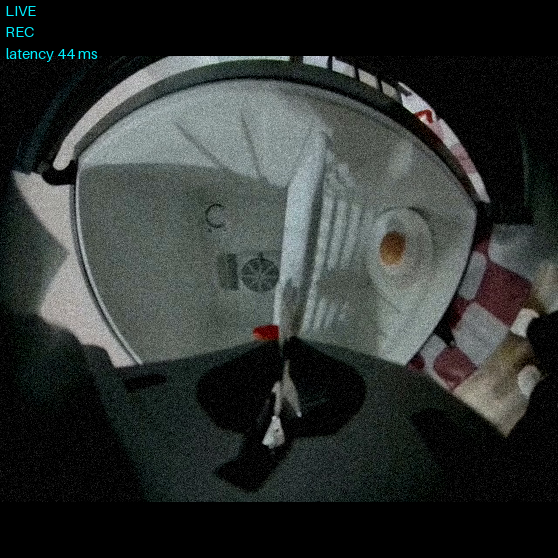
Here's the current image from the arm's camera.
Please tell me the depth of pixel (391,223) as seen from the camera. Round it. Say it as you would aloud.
Eighteen centimetres.

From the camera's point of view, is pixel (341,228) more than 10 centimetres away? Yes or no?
Yes.

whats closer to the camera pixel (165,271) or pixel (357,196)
Pixel (165,271).

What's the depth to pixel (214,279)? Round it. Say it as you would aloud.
Twenty-eight centimetres.

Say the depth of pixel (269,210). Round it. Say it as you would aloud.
Twenty-three centimetres.

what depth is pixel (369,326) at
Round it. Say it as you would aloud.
Twenty-six centimetres.

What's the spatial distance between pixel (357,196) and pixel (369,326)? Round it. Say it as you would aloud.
Twenty-eight centimetres.

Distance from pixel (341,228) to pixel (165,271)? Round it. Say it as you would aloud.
Thirty-three centimetres.

